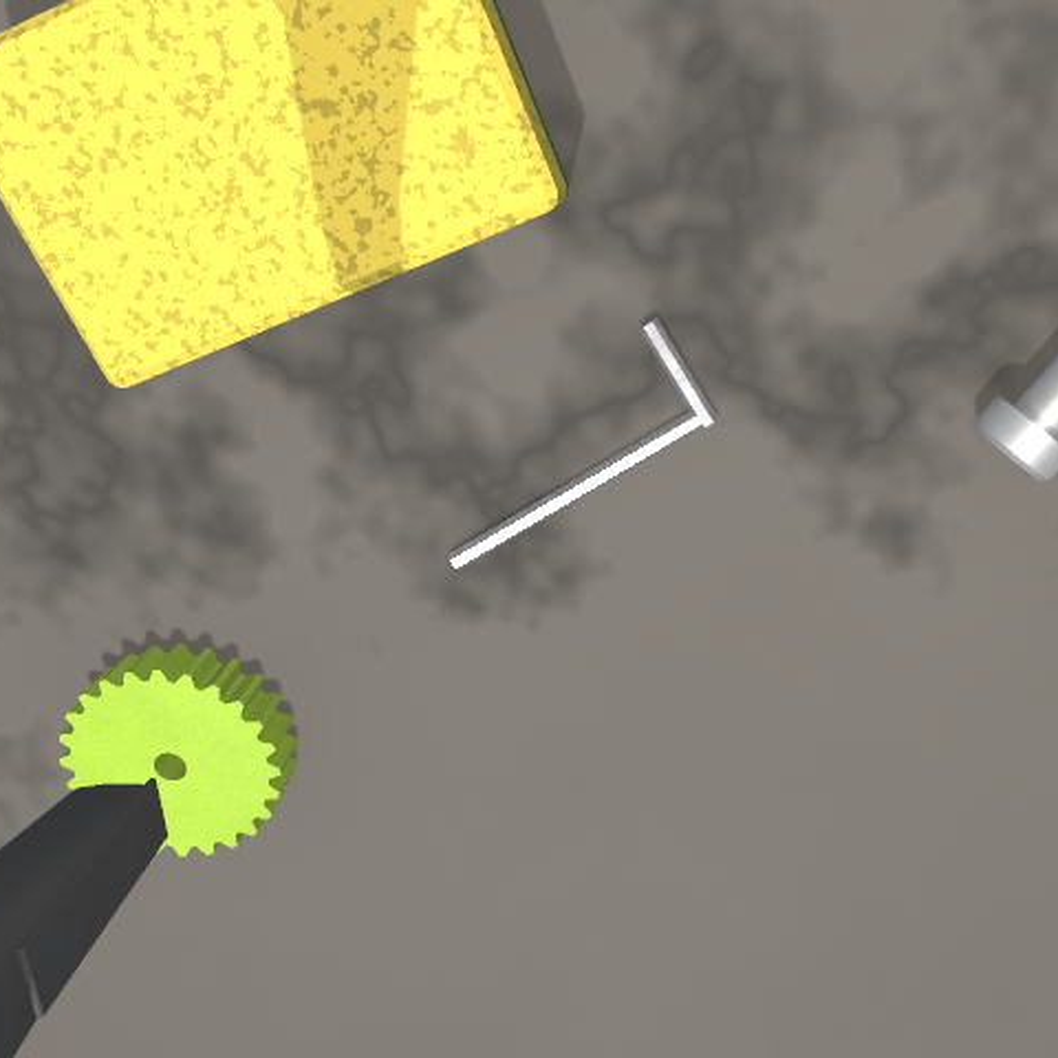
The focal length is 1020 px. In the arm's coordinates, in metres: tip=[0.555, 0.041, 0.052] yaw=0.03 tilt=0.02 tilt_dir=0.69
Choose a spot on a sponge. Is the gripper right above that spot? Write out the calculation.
Sponge: at (245, 155)
Going straight down, the gripper lands at: (653, 458)
Gap right in the image ≈ -0.067 m
Gap up in the image ≈ 0.060 m
Image right, in the arm's axes = (cos(yaw), sin(yaw)) = (cos(0.03), sin(0.03)) = (1.000, 0.030)
Image up, in the arm's axes = (-sin(yaw), cos(yaw)) = (-0.030, 1.000)
Move = gap right × image right + gap up × image up = -0.067 × (1.000, 0.030) + 0.060 × (-0.030, 1.000) = (-0.069, 0.058) m
Target = tip + move = (0.555, 0.041) + (-0.069, 0.058) = (0.486, 0.099) m
Length of the move = √((-0.069)² + 0.058²) = 0.090 m
Lined up (within 0.02 m)? 0.090 ≥ 0.02, so no
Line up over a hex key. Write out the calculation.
Hex key: at (611, 466)
Going straight down, the gripper lands at: (653, 458)
Gap right in the image ≈ -0.009 m
Gap up in the image ≈ -0.001 m
Image right, in the arm's axes = (cos(yaw), sin(yaw)) = (cos(0.03), sin(0.03)) = (1.000, 0.030)
Image up, in the arm's axes = (-sin(yaw), cos(yaw)) = (-0.030, 1.000)
Move = gap right × image right + gap up × image up = -0.009 × (1.000, 0.030) + (-0.001) × (-0.030, 1.000) = (-0.009, -0.001) m
Target = tip + move = (0.555, 0.041) + (-0.009, -0.001) = (0.546, 0.040) m
Length of the move = √((-0.009)² + (-0.001)²) = 0.009 m
Lined up to begin with (within 0.02 m)? 0.009 < 0.02, so yes
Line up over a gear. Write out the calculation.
Gear: at (186, 743)
Going straight down, the gripper lands at: (653, 458)
Gap right in the image ≈ -0.104 m
Gap up in the image ≈ -0.063 m
Image right, in the arm's axes = (cos(yaw), sin(yaw)) = (cos(0.03), sin(0.03)) = (1.000, 0.030)
Image up, in the arm's axes = (-sin(yaw), cos(yaw)) = (-0.030, 1.000)
Move = gap right × image right + gap up × image up = -0.104 × (1.000, 0.030) + (-0.063) × (-0.030, 1.000) = (-0.102, -0.066) m
Target = tip + move = (0.555, 0.041) + (-0.102, -0.066) = (0.453, -0.025) m
Length of the move = √((-0.102)² + (-0.066)²) = 0.121 m
Lined up to begin with (within 0.02 m)? 0.121 ≥ 0.02, so no
